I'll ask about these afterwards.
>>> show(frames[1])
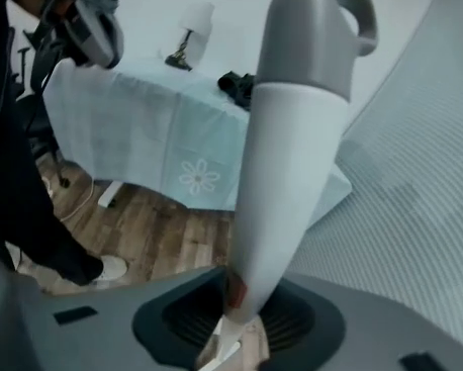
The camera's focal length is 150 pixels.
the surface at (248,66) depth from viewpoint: 74.0 centimeters
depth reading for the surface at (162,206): 97.6 centimeters
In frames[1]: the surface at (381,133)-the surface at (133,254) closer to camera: the surface at (381,133)
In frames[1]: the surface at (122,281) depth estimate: 57.6 centimeters
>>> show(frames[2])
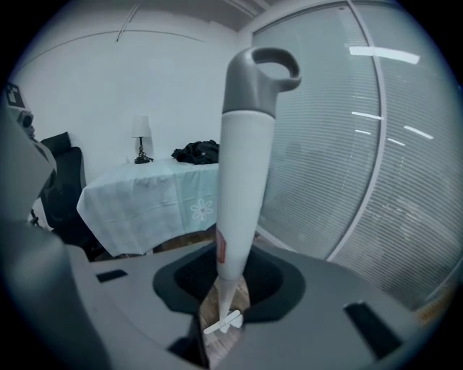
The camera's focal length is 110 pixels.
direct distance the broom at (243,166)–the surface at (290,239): 110.7 centimeters
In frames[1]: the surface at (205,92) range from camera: 47.9 centimeters
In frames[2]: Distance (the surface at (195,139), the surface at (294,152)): 90.9 centimeters
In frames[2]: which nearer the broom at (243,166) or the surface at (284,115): the broom at (243,166)
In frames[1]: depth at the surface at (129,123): 43.1 centimeters
